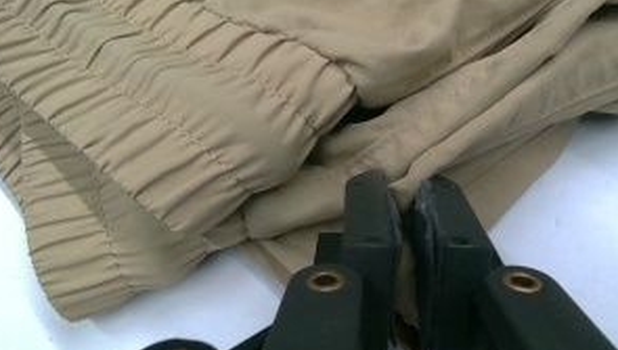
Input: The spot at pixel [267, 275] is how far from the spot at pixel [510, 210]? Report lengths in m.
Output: 0.062 m
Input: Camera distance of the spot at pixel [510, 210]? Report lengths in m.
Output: 0.109 m
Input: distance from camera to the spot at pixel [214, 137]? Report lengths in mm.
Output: 100 mm
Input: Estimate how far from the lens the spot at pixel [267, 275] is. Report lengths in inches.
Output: 4.2 in
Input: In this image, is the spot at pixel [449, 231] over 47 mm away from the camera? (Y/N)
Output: Y
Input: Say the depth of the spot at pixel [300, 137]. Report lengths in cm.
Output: 10.1 cm
